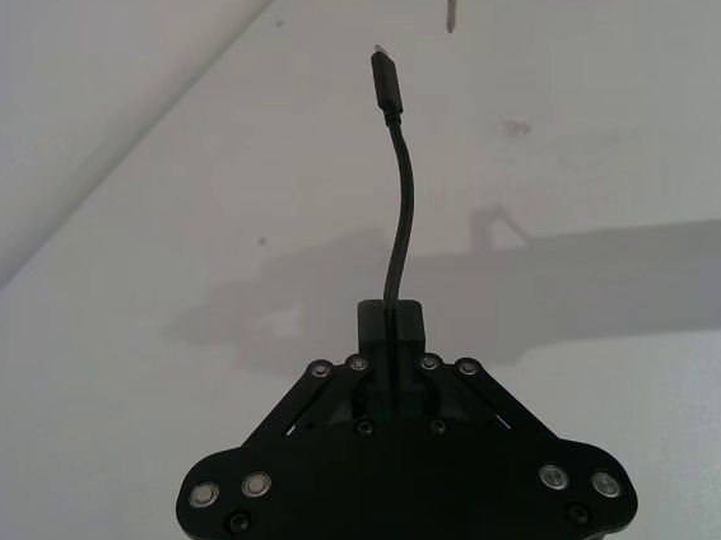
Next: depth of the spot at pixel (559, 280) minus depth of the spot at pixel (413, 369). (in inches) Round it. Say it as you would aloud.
five inches
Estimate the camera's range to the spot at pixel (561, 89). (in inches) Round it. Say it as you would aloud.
fifteen inches
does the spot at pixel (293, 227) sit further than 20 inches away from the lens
nope
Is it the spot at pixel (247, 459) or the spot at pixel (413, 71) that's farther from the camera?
the spot at pixel (413, 71)
